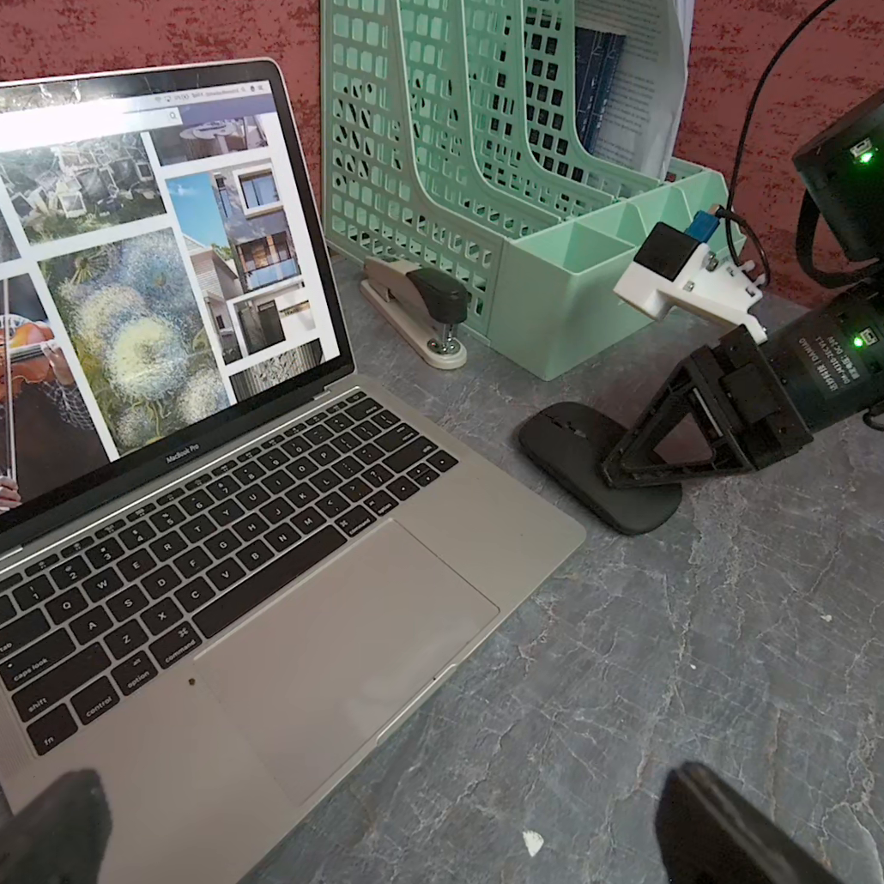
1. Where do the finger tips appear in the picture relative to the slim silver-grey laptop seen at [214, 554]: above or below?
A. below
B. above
A. below
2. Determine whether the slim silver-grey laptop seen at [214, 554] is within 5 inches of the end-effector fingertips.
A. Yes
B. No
B. No
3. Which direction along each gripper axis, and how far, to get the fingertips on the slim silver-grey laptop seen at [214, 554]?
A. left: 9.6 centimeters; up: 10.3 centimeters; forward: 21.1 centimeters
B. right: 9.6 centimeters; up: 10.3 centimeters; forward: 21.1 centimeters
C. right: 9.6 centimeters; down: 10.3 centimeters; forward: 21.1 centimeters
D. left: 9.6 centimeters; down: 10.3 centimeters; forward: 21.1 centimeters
D. left: 9.6 centimeters; down: 10.3 centimeters; forward: 21.1 centimeters
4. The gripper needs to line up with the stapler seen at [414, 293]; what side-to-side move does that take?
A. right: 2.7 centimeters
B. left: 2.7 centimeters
A. right: 2.7 centimeters
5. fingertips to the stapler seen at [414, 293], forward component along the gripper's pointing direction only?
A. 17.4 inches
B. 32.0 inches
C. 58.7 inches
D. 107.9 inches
A. 17.4 inches
